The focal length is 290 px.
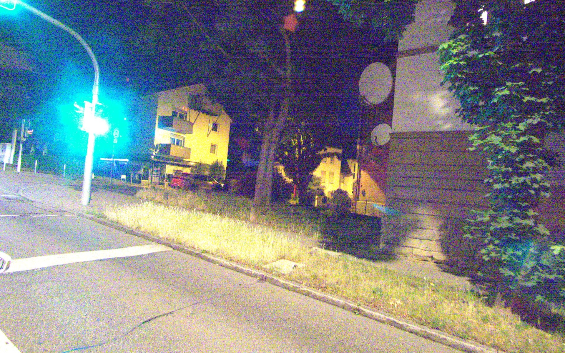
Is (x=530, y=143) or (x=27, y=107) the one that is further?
(x=27, y=107)

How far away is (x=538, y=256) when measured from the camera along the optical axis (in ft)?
12.0

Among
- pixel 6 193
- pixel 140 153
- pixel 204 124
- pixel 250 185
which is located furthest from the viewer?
pixel 204 124

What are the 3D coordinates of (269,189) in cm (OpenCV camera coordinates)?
(-58, 22, 1209)

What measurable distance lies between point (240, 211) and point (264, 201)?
1.57 m

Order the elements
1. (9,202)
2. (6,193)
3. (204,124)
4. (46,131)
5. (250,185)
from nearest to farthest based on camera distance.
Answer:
(9,202), (6,193), (250,185), (204,124), (46,131)

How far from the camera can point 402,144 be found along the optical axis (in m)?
7.20

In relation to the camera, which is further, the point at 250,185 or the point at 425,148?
the point at 250,185

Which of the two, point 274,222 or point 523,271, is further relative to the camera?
point 274,222

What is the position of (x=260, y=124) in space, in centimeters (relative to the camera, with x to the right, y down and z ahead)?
(-191, -475, 2400)

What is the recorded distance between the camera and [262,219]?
1013 centimetres

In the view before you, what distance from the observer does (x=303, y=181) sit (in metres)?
23.4

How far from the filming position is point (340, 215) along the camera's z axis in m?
14.0

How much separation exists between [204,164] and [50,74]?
14.1 meters

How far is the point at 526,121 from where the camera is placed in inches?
148

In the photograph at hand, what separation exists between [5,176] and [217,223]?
622 inches

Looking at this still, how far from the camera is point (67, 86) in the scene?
24.3 metres

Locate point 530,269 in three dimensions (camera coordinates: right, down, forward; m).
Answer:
(3.10, 1.03, 3.65)

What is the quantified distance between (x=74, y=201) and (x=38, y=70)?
1729 centimetres

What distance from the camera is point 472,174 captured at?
641cm

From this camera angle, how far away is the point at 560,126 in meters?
3.83

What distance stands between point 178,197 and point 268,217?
15.8 feet

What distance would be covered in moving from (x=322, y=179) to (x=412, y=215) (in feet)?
114
